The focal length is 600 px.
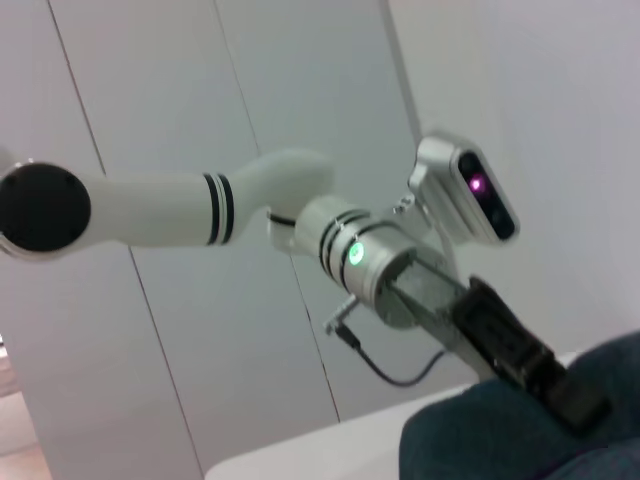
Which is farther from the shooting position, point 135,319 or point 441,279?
point 135,319

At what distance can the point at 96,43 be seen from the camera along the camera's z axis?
1.256 meters

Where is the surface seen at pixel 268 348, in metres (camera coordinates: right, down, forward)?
(-0.128, 0.235, 1.329)

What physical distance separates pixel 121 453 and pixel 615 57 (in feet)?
4.128

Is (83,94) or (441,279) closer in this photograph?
(441,279)

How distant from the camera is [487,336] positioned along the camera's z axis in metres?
0.259

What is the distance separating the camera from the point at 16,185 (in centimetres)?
38.6

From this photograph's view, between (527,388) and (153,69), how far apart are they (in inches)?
46.77

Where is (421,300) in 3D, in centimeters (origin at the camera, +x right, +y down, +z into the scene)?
(4.8, 3.0, 30.7)

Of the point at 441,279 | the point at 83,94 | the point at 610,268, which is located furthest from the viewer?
the point at 83,94

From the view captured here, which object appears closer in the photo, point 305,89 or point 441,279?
point 441,279

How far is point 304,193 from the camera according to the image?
0.451m

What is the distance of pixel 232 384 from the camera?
4.412 feet

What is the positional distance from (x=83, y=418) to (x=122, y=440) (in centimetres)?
9.9

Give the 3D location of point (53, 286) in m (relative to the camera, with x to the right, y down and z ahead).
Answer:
(-0.580, 0.095, 1.298)

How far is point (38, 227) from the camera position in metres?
0.392

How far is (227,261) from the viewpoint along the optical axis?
1.289m

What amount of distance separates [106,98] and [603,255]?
1.011m

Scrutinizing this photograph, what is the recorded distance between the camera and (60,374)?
1335 mm

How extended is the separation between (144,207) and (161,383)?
3.314 feet

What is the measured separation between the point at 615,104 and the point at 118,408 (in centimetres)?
116.3

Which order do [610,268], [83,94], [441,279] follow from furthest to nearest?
1. [83,94]
2. [610,268]
3. [441,279]

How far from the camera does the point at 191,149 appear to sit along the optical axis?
1.302m
